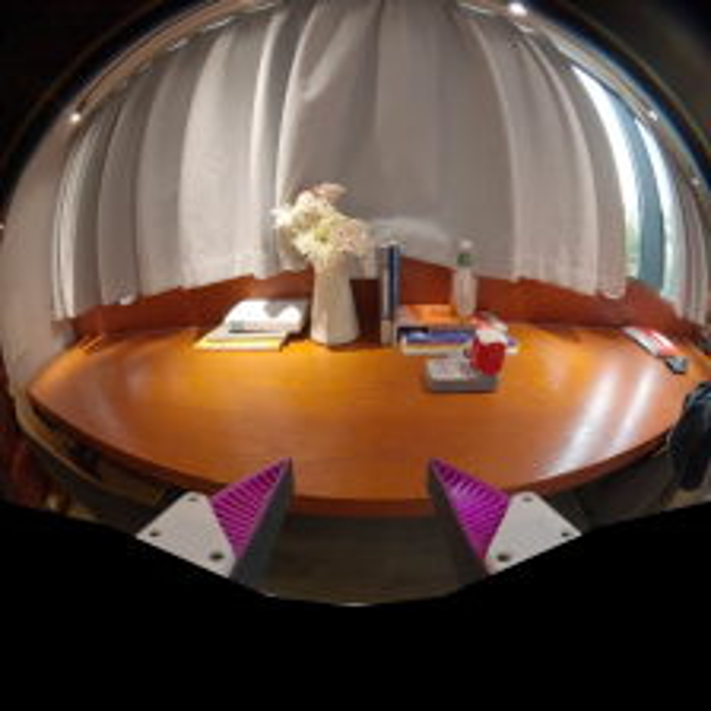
In this picture, how far from the camera is the point at <585, 388>? (Unit: centimeters) Answer in JSON.
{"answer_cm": 44.0}
Estimate the camera's range to the point at <223, 176>. (Unit: centimeters) Answer in JSON.
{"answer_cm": 60.2}
Is it the large round wooden table seen at <318, 398> or the bottle seen at <465, 280> that's farther from the camera? Answer in JSON.
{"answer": "bottle"}
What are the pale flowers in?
The pale flowers are in a white vase.
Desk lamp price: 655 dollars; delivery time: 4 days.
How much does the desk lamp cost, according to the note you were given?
The desk lamp costs 655 dollars.
Is it the case that the point at <503, 534> is closer to the camera than the point at <172, 331>? Answer in JSON.
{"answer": true}
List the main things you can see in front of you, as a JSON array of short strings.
["wooden table", "vase with flowers", "books", "plastic bottle", "grey box-like object", "red and white object", "curtains", "window", "gripper fingers"]
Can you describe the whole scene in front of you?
I'm facing a wooden table with a curved edge, with pale curtains hanging behind it and a bit of window showing on the right. Towards the back of the table are a white vase of flowers, some books, a bottle and a few small items. My two gripper fingers, with purple ribbed inner parts, reach in from the bottom of the view.
